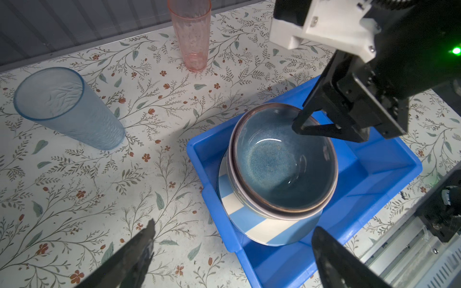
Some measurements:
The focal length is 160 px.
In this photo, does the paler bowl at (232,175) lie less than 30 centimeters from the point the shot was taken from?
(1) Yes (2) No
(1)
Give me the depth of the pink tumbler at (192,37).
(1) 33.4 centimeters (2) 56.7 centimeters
(1)
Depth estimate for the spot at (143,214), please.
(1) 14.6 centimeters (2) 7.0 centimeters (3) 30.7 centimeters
(3)
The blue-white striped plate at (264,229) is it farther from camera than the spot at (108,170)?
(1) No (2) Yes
(1)
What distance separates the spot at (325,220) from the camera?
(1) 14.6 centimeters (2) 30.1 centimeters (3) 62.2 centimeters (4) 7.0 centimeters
(2)
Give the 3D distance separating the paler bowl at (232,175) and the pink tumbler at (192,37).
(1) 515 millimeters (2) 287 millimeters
(2)
